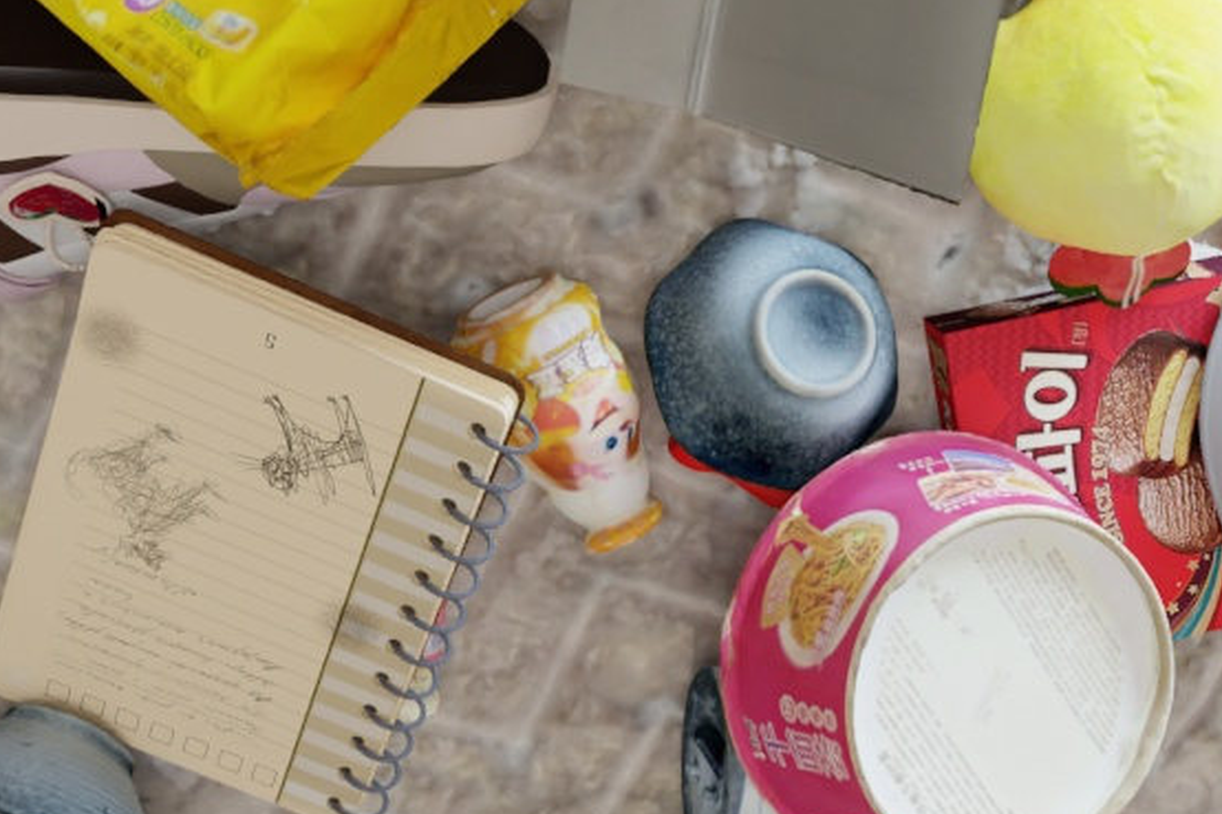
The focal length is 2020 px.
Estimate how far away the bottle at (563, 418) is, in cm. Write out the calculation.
Edge pixels: (505, 286), (651, 530)
Physical size ≈ 11.2 cm
Size in the image = sqrt((651 - 505)^2 + (530 - 286)^2) = 284 px
Distance = focal length * physical size / size in the image = 2020 * 11.2 / 284 = 79.7 cm
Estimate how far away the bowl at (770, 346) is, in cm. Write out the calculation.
Edge pixels: (765, 219), (765, 504)
Physical size ≈ 11.2 cm
Size in the image = 504 - 219 = 285 px
Distance = focal length * physical size / size in the image = 2020 * 11.2 / 285 = 79.4 cm
